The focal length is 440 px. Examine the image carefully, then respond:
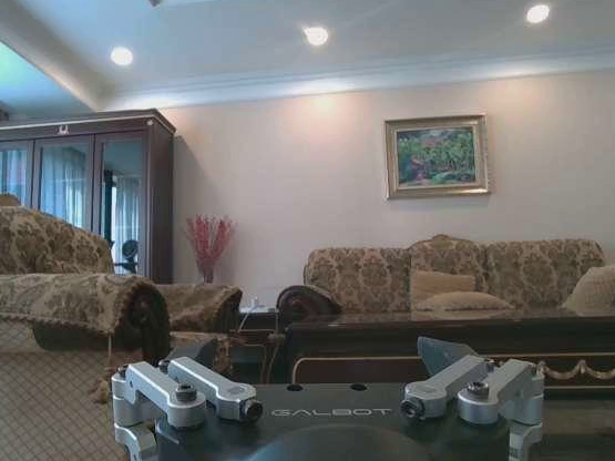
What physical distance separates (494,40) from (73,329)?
11.743ft

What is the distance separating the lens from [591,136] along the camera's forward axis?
3.48 metres

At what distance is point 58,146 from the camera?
11.400 feet

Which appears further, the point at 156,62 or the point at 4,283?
the point at 156,62

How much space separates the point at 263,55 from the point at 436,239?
199.7 cm

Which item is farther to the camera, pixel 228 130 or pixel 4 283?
pixel 228 130

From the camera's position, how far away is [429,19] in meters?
3.18

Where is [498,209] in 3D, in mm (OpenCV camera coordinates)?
(1489, -158, 3453)

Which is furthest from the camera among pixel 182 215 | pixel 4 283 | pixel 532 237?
pixel 182 215

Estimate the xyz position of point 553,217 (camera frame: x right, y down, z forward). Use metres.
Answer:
(1.892, -0.096, 3.399)

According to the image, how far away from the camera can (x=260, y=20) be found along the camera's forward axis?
3.11 metres

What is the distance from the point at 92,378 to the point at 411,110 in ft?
10.43

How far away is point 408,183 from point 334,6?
141.9cm

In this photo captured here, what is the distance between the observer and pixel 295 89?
3780 mm

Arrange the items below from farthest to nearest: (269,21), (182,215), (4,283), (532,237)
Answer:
(182,215) > (532,237) > (269,21) > (4,283)

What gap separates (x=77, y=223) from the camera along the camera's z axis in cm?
329.2

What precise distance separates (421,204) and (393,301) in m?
0.90

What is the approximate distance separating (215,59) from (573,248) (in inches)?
119.72

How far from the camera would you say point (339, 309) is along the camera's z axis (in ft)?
8.36

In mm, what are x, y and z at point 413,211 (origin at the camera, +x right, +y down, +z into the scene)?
(848, -153, 3519)

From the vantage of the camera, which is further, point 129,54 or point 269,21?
point 129,54

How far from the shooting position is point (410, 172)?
3.57 metres

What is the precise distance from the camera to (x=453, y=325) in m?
1.27
